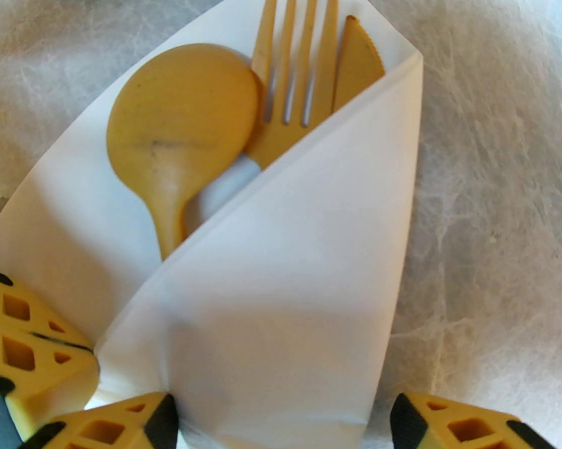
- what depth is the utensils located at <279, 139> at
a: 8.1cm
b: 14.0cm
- a
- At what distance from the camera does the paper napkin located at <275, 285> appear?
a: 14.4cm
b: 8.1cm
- b
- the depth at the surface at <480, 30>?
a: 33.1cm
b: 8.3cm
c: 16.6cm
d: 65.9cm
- b
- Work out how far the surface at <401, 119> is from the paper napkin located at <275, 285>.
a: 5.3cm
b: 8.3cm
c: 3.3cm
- a
